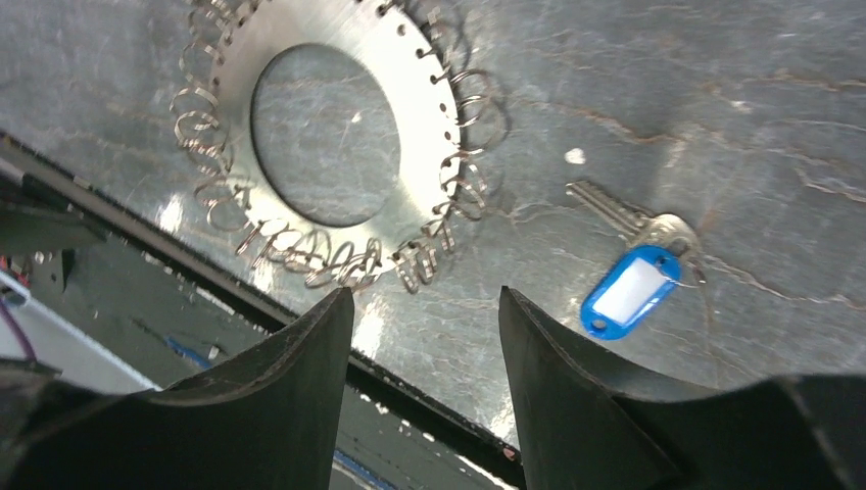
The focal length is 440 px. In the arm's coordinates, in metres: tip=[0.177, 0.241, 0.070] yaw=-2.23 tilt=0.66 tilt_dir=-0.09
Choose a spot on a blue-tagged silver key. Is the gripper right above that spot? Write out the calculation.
Blue-tagged silver key: at (641, 280)
Going straight down, the gripper lands at: (477, 244)
Gap right in the picture ≈ 0.070 m
Gap up in the picture ≈ -0.005 m
Picture right, in the arm's axes = (cos(yaw), sin(yaw)) = (cos(-2.23), sin(-2.23)) = (-0.612, -0.790)
Picture up, in the arm's axes = (-sin(yaw), cos(yaw)) = (0.790, -0.612)
Move = gap right × picture right + gap up × picture up = 0.070 × (-0.612, -0.790) + (-0.005) × (0.790, -0.612) = (-0.047, -0.052) m
New position = tip + move = (0.177, 0.241) + (-0.047, -0.052) = (0.130, 0.189) m
Length of the move = √((-0.047)² + (-0.052)²) = 0.070 m
Lined up (within 0.02 m)? 0.070 ≥ 0.02, so no
